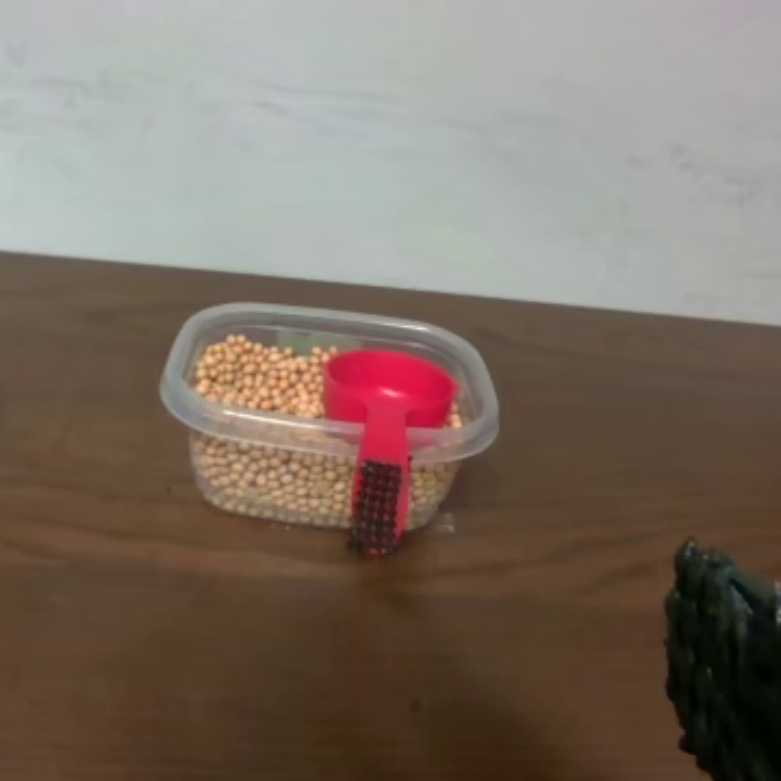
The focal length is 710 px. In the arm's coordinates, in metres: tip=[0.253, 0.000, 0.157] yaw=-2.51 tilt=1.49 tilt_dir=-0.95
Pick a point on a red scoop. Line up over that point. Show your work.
Red scoop: at (404, 382)
Where the gripper would land: below the picture
Gap right in the picture ≈ 0.060 m
Gap up in the picture ≈ 0.247 m
Picture right, in the arm's axes = (cos(yaw), sin(yaw)) = (cos(-2.51), sin(-2.51)) = (-0.807, -0.590)
Picture up, in the arm's axes = (-sin(yaw), cos(yaw)) = (0.590, -0.807)
Move = gap right * picture right + gap up * picture up = 0.060 * (-0.807, -0.590) + 0.247 * (0.590, -0.807) = (0.097, -0.235) m
Target = tip + move = (0.253, 0.000) + (0.097, -0.235) = (0.350, -0.235) m
Distance to move = sqrt(0.097^2 + (-0.235)^2) = 0.254 m
Lined up before moving (within 0.02 m)? 0.254 >= 0.02, so no
